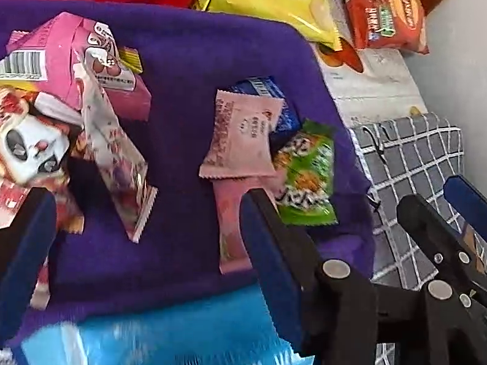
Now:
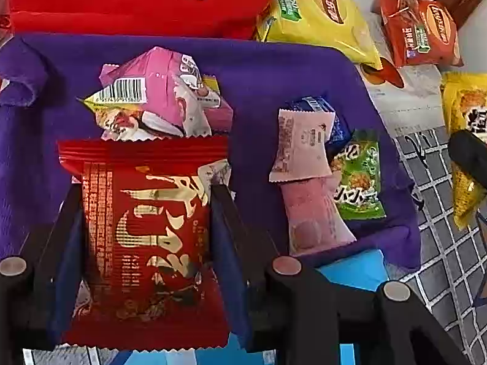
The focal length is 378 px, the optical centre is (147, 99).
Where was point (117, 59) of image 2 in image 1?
[26, 26]
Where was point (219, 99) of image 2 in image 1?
[134, 79]
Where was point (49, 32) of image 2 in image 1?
out of view
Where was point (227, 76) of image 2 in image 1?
[155, 51]
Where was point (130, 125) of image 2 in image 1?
[19, 110]
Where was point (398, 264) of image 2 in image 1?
hidden
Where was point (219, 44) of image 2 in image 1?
[148, 11]
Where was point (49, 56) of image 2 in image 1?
out of view
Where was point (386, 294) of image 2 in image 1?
on the gripper
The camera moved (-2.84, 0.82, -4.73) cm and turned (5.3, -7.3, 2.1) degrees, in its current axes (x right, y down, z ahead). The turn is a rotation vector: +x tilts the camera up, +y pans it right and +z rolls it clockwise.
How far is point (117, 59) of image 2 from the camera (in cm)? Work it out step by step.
Match in image 1: (26, 26)
Lens distortion: too large to triangulate
Estimated depth ≈ 32.2 cm
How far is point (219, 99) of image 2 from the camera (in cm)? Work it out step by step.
Match in image 1: (134, 79)
Lens distortion: small
Corrected for the turn = (134, 79) rotated by (-5.3, 7.3, -2.1) degrees = (182, 114)
Shift in x = 182 - 219 = -37 px
Pixels from centre = 182 - 147 = 35 px
Depth = (focal length · move right - pixels from centre · move ahead) / shift = (378 · (-2.84) - 35 · (-4.73)) / (-37) = (-1073.52 - (-165.55)) / (-37) = -907.97 / (-37) = 24.5 cm
